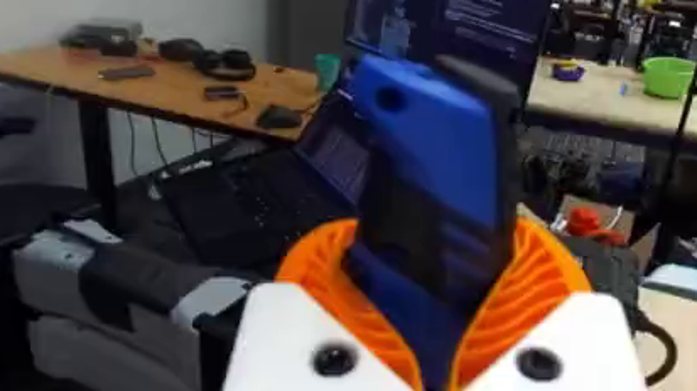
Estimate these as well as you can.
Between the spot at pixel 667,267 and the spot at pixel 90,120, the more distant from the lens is the spot at pixel 90,120.
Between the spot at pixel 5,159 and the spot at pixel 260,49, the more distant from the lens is the spot at pixel 260,49.
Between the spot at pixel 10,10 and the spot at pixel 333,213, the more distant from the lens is the spot at pixel 10,10.
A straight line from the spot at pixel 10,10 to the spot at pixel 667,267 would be 2.27 metres long.
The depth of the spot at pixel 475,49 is 1.51 metres.
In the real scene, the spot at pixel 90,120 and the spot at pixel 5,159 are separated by 0.32 metres, point to point.
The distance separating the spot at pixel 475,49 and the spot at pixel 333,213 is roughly 0.72 metres.
